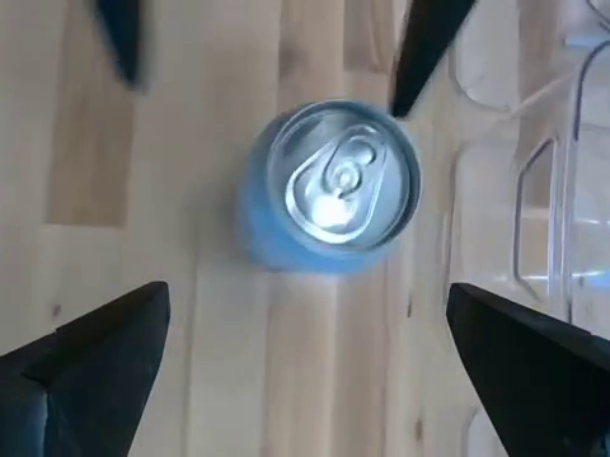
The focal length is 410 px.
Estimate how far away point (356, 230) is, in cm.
13.5
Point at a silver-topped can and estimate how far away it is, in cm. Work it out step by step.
Position in the image: (331, 183)
Edges: (328, 100), (328, 272)
Apparent size = 272 - 100 = 172 px
True size ≈ 5.8 cm
Depth = focal length * true size / apparent size = 410 * 5.8 / 172 = 13.8 cm
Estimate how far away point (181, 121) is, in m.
0.253
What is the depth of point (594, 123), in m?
0.296
